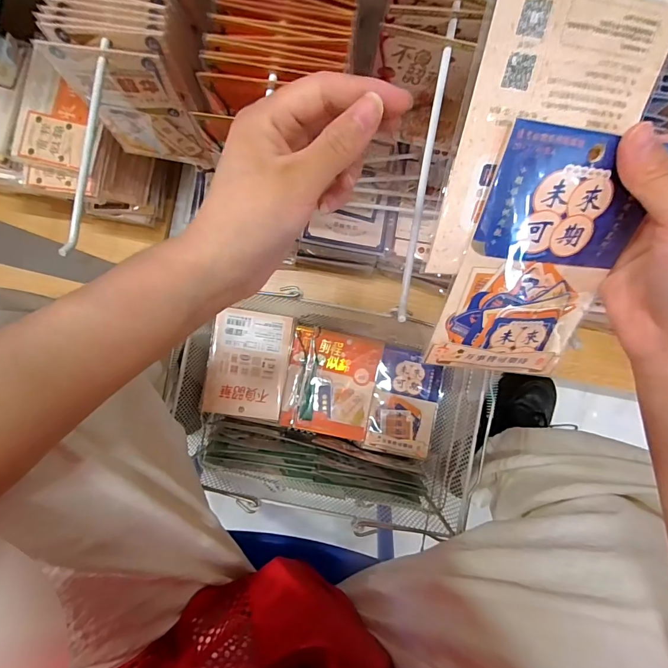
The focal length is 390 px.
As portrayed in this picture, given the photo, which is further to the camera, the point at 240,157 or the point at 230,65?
the point at 230,65

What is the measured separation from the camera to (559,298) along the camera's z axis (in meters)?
0.238

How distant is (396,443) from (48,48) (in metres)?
0.527

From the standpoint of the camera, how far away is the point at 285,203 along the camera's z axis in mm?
180

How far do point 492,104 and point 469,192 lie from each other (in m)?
0.037

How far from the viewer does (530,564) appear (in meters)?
0.317

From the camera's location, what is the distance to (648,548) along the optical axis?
0.265 meters

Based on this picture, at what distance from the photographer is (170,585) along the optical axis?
0.321 metres

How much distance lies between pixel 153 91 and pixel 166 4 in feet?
0.189

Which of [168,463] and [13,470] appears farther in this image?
[168,463]

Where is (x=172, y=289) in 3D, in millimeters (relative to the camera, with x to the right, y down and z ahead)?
(-78, -21, 190)

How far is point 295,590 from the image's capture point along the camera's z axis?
353mm

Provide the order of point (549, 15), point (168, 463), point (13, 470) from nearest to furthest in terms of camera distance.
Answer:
point (549, 15)
point (13, 470)
point (168, 463)

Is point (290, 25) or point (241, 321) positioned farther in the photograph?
point (241, 321)

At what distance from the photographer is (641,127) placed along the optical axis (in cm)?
18.3

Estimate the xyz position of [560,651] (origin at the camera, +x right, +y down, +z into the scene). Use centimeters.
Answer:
(15.4, 21.7, 26.7)

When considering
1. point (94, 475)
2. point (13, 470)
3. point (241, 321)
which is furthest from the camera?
point (241, 321)

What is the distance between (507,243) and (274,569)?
0.350m

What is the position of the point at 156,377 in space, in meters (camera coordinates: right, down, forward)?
(-0.206, 0.051, 0.453)

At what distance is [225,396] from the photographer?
498 mm

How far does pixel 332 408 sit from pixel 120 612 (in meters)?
0.308

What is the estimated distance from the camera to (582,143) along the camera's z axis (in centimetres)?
19.0

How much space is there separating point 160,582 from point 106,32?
420 millimetres
